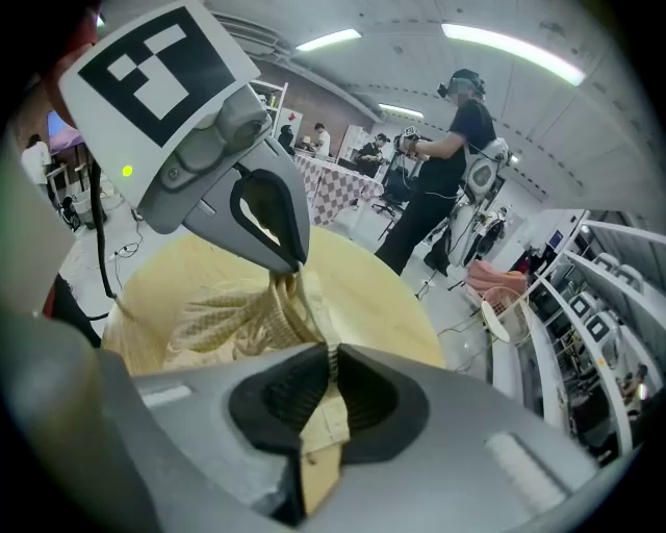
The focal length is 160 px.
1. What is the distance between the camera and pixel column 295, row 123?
2.633 m
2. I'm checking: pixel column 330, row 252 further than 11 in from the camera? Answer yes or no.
yes
